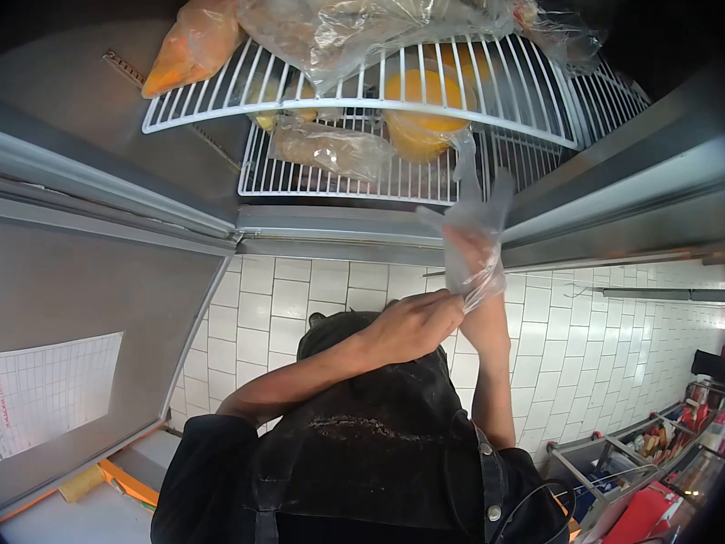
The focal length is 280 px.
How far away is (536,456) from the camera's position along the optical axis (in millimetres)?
1252

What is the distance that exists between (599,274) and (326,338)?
1731 millimetres

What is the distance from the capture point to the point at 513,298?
1.340 meters

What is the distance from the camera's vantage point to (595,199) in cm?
20.7

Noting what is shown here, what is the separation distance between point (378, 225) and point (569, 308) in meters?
1.426

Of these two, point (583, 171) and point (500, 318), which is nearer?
point (583, 171)

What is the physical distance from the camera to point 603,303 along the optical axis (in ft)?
4.201

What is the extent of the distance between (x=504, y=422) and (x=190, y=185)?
2.052 ft

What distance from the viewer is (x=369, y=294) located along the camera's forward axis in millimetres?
1379

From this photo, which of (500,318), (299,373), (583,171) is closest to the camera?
(583,171)

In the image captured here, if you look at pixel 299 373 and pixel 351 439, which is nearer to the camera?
pixel 351 439

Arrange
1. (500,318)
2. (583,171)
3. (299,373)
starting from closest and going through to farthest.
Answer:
(583,171)
(500,318)
(299,373)

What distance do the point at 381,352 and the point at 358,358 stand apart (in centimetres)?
3.3

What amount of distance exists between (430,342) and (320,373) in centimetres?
15.2

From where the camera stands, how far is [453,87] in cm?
33.7

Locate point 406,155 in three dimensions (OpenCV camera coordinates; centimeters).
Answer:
(8.6, -22.5, 50.3)

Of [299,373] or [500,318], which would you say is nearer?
[500,318]

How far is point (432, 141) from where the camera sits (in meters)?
0.384

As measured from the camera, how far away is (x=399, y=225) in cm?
59.0

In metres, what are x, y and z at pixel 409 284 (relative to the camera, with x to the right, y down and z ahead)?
(0.233, 0.059, 1.379)

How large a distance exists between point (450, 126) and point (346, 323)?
38.9cm

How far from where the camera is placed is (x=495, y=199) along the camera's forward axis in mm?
292

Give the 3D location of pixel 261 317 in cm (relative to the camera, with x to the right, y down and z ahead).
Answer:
(-52.7, 23.8, 137.9)
